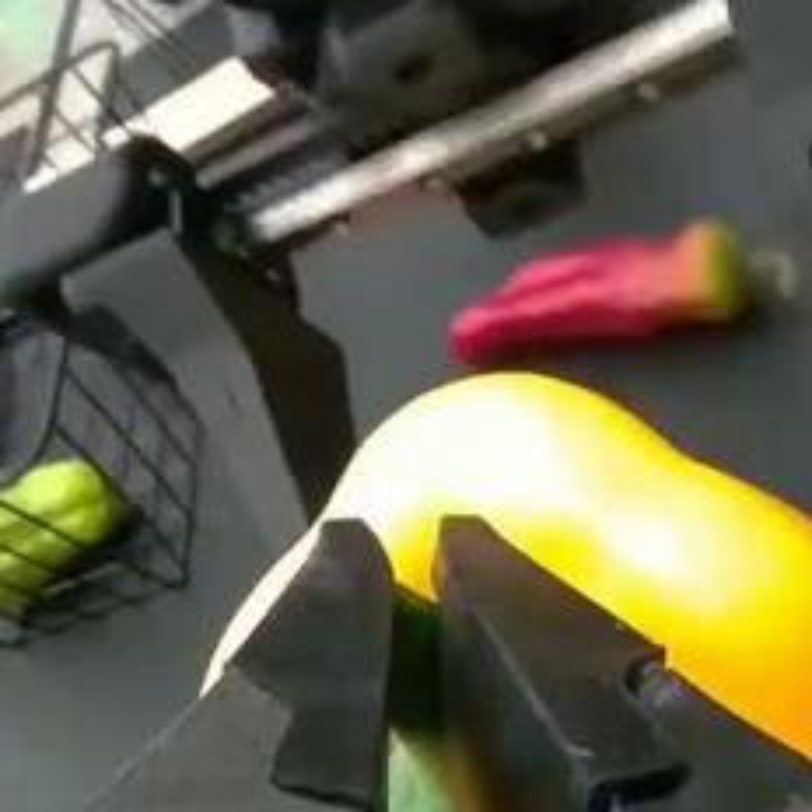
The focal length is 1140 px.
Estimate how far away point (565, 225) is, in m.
0.503
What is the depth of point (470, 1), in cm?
18.6
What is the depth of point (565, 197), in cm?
22.3
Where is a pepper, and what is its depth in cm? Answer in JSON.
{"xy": [607, 292], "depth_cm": 42.6}
